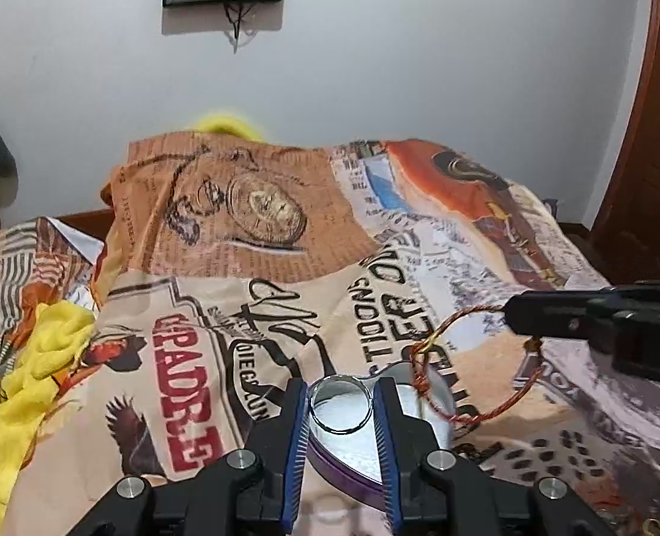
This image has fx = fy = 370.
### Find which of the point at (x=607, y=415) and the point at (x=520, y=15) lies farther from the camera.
the point at (x=520, y=15)

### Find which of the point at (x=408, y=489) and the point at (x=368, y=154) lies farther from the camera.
the point at (x=368, y=154)

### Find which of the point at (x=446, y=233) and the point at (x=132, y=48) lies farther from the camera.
the point at (x=132, y=48)

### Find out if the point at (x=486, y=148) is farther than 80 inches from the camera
no

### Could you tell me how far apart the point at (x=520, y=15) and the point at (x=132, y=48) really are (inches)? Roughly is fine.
60 inches

